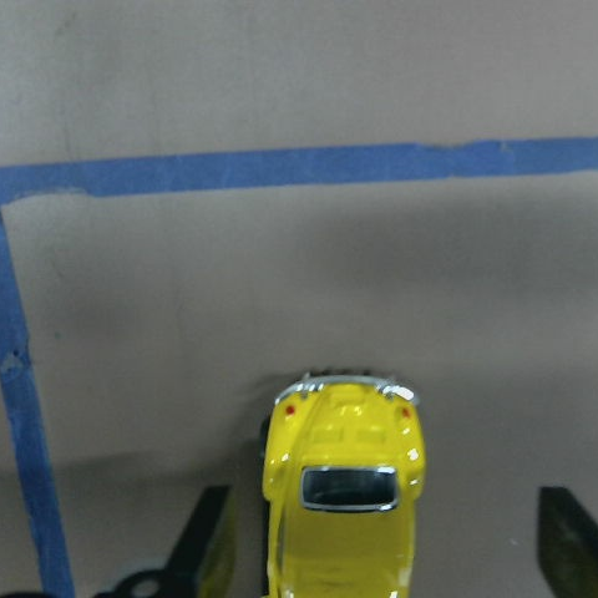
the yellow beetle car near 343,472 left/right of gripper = Left.
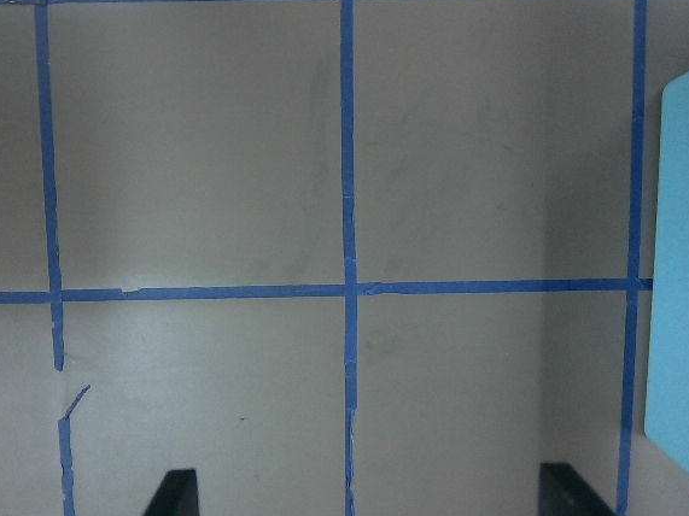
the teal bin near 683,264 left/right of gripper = Right.
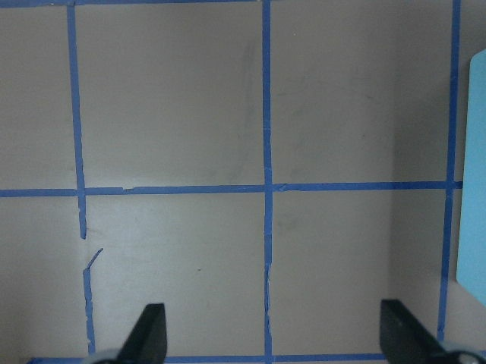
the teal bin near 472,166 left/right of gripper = Right.
